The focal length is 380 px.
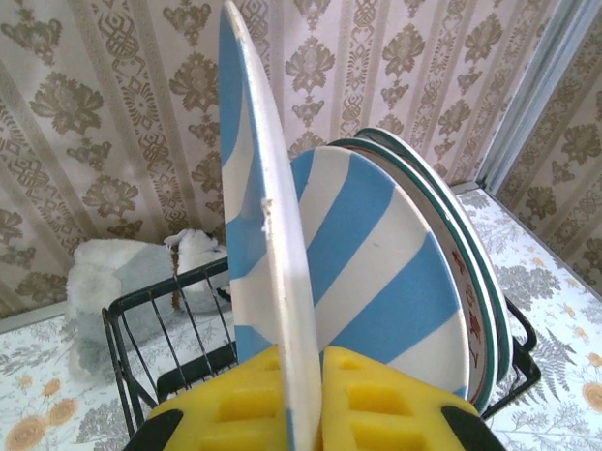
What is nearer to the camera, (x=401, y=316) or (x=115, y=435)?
(x=401, y=316)

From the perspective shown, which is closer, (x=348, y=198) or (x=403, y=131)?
(x=348, y=198)

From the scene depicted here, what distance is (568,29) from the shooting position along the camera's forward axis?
0.57 metres

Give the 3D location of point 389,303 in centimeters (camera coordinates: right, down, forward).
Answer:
(5.0, 4.4, 21.0)

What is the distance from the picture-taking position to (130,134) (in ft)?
1.48

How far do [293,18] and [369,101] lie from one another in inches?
6.90

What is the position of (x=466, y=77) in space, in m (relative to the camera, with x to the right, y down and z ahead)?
(0.265, -0.237, 0.600)

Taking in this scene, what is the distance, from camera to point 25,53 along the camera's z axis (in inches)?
14.10

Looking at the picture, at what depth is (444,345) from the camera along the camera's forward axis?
17.9 cm

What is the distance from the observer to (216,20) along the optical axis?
40.2 cm

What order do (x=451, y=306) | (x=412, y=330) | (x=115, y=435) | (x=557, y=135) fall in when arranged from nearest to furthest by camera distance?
(x=451, y=306) < (x=412, y=330) < (x=115, y=435) < (x=557, y=135)

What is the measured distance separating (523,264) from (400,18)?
45.1cm

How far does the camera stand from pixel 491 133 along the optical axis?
729mm

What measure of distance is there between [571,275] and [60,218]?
0.79m

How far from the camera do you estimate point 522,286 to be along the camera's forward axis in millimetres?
613

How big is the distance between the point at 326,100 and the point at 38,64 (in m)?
0.33

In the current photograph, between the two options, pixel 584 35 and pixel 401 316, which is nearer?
pixel 401 316

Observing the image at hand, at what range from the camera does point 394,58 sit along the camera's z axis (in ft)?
1.72

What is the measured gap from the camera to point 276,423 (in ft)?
0.20

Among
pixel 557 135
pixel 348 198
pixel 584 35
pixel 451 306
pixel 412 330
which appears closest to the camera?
pixel 451 306

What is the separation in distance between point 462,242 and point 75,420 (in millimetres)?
512

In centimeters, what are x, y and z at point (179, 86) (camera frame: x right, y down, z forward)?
(-14.0, -16.0, 43.6)

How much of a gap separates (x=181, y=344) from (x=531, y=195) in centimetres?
69.8
